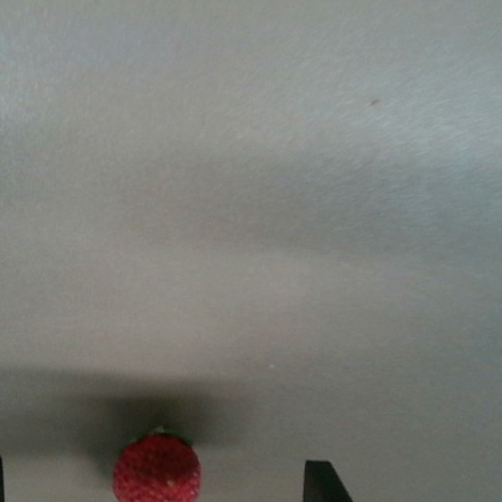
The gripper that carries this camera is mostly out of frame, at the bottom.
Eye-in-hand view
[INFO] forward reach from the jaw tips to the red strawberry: 0.8 centimeters
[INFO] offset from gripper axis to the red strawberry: Right by 0.1 centimeters / up by 0.3 centimeters
